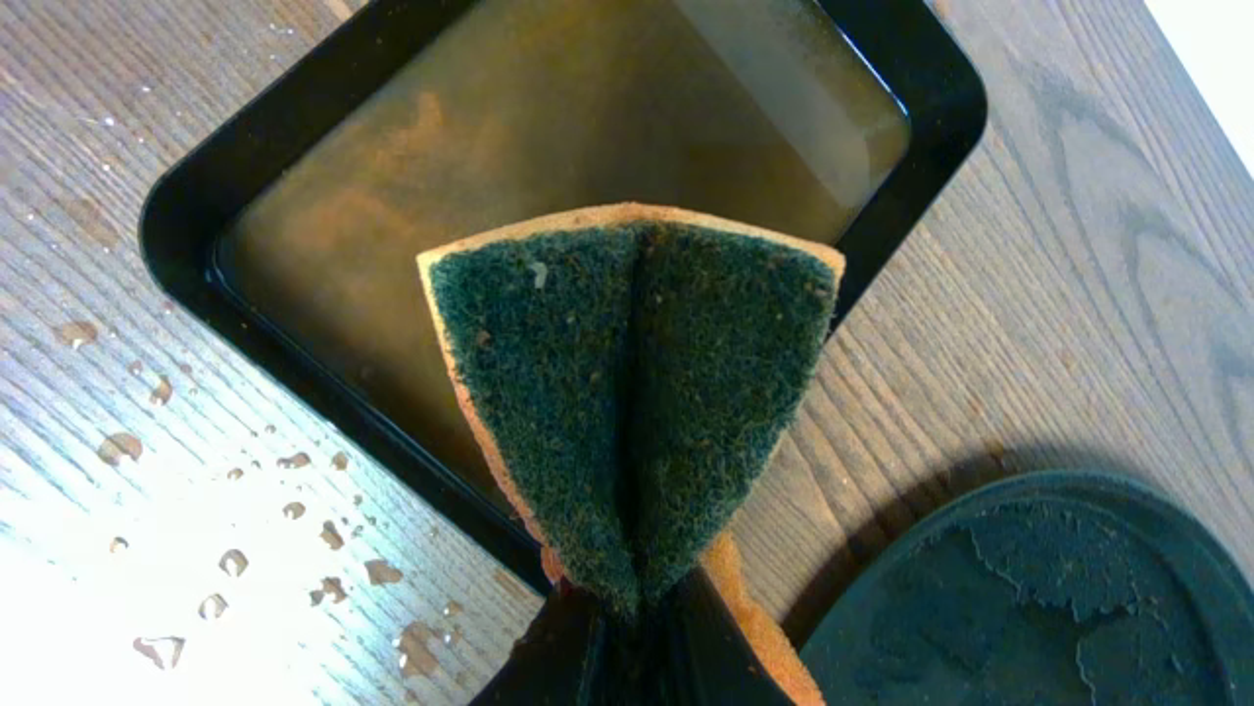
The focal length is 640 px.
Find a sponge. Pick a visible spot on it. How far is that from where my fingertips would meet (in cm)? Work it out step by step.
Where the fingertips would meet: pixel (627, 579), depth ≈ 9.5 cm
Sponge: pixel (633, 314), depth ≈ 8.2 cm
Ahead = object depth - fingertip depth = 8.2 - 9.5 = -1.3 cm
Right of the fingertips ≈ 0.1 cm
Down from the fingertips ≈ -3.9 cm
Straight-line distance = sqrt(ahead^2 + right^2 + down^2) = sqrt((-1.3)^2 + 0.1^2 + (-3.9)^2) = 4.1 cm
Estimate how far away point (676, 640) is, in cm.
6.7
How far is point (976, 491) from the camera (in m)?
0.293
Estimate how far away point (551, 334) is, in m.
0.075
